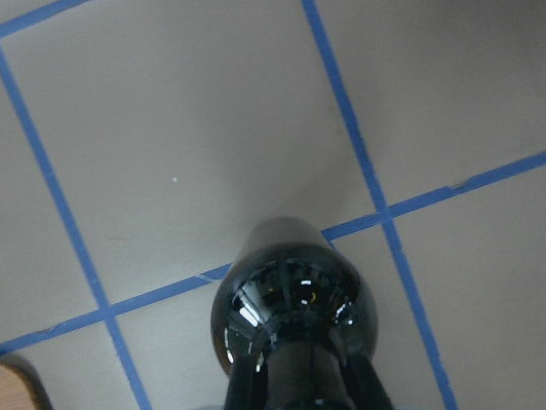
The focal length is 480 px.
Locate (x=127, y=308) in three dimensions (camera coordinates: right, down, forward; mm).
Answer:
(-121, 86, 391)

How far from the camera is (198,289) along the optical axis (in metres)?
0.388

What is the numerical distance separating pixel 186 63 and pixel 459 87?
0.211 meters

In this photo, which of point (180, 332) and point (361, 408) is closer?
point (361, 408)

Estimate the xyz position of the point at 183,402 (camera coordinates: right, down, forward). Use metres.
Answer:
(-0.076, 0.166, 0.396)

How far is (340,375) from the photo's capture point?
14.5 centimetres

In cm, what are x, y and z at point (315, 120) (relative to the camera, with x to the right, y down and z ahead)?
(3.3, -6.6, 37.4)

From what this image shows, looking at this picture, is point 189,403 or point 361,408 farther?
point 189,403

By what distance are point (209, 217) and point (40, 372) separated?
19.8 centimetres

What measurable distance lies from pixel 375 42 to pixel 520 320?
248mm

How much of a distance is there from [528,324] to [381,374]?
0.405 ft

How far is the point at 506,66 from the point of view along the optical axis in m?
0.367

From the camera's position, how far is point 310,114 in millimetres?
374

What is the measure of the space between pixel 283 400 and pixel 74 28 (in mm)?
351

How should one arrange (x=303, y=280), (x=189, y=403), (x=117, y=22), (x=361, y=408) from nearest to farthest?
(x=361, y=408) → (x=303, y=280) → (x=117, y=22) → (x=189, y=403)

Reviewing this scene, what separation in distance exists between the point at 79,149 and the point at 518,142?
0.345 metres

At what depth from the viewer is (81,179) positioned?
383 millimetres

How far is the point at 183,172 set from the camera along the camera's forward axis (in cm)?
38.0

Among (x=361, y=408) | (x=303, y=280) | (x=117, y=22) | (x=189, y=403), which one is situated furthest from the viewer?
(x=189, y=403)

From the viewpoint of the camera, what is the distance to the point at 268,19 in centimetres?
36.9

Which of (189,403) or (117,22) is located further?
(189,403)

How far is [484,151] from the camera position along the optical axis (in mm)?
373

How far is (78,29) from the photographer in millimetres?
373
